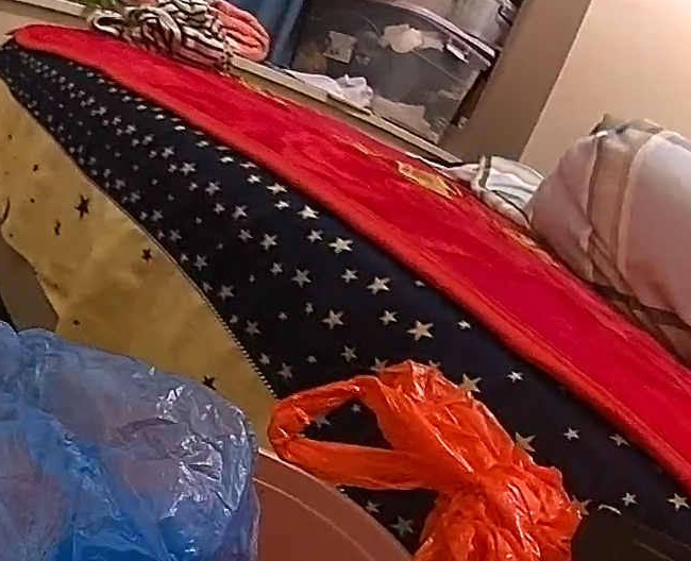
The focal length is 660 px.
Q1. is there a crumpled blue plastic bag here
A1. Yep.

Q2. Check whether the camera can see an orange bag.
A2. Yep.

Q3. Give a pixel on a pink bin, and its distance along the optical axis in metres. Not visible? Then just say null.
A3. <318, 533>, 0.335 m

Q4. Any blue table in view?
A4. Nope.

Q5. Distance of the surface at <571, 120> from the lens? Use metres.
A5. 2.736 m.

